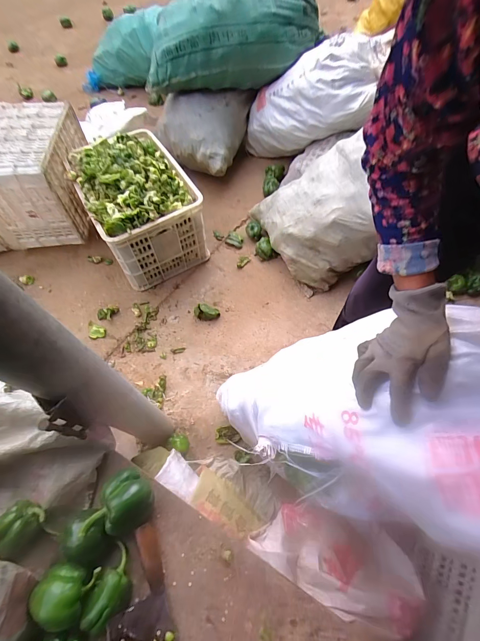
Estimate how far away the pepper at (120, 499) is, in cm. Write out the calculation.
Edge pixels: (78, 536), (149, 481)
Physical size ≈ 15.0 cm
Size in pixels = √((149 − 78)² + (536 − 481)²) = 90 px
Focal length ≈ 300 px
Distance = focal length × physical size ÷ size in pixels = 300 × 15.0 ÷ 90 = 50.0 cm
